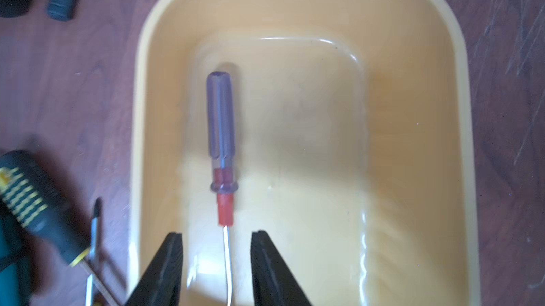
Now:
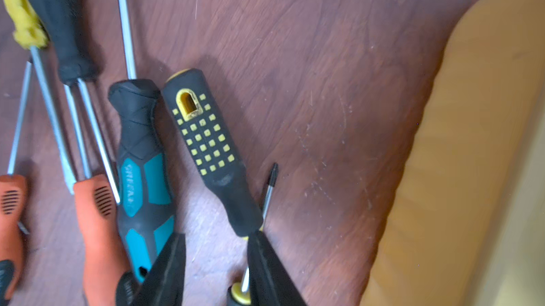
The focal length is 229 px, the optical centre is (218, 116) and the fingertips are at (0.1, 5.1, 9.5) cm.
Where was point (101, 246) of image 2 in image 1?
out of view
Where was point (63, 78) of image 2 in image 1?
out of view
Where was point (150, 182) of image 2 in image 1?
out of view
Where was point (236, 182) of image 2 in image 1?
[50, 224]
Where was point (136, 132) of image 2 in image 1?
out of view
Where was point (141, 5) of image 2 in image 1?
out of view
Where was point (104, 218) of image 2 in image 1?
out of view
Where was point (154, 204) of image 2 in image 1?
out of view
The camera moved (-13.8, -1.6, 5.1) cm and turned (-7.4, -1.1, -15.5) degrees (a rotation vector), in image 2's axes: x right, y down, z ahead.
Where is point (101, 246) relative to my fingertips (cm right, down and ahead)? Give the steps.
Same point in image 1: out of view, so can't triangulate
Estimated depth ≈ 13.2 cm
Right of the camera ≈ -6.7 cm
Down from the camera ≈ 7.0 cm
From the fingertips = (right, down, depth) − fingertips = (-6.7, 7.0, 13.2) − (0.1, 5.1, 9.5) = (-6.8, 1.9, 3.7) cm
If I closed now, would that point be between the fingertips? no
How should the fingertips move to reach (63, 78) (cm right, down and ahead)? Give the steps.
Same point in image 1: out of view, so can't triangulate
Estimated depth ≈ 13.3 cm
Right of the camera = (x − centre x) × depth ÷ focal length = (63 − 218) × 13.3 ÷ 229 = -9.0 cm
Down from the camera = (y − centre y) × depth ÷ focal length = (78 − 116) × 13.3 ÷ 229 = -2.2 cm
From the fingertips = (right, down, depth) − fingertips = (-9.0, -2.2, 13.3) − (0.1, 5.1, 9.5) = (-9.1, -7.3, 3.8) cm
If I closed now, would that point be between the fingertips? no
